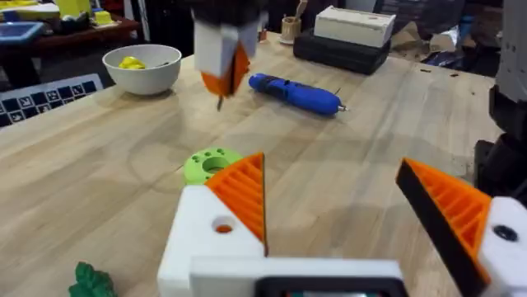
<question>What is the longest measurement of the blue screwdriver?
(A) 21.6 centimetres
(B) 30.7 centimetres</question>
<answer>(A) 21.6 centimetres</answer>
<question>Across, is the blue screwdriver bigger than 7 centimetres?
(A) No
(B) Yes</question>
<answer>(A) No</answer>
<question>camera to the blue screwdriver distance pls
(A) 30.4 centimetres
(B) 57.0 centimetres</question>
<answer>(B) 57.0 centimetres</answer>
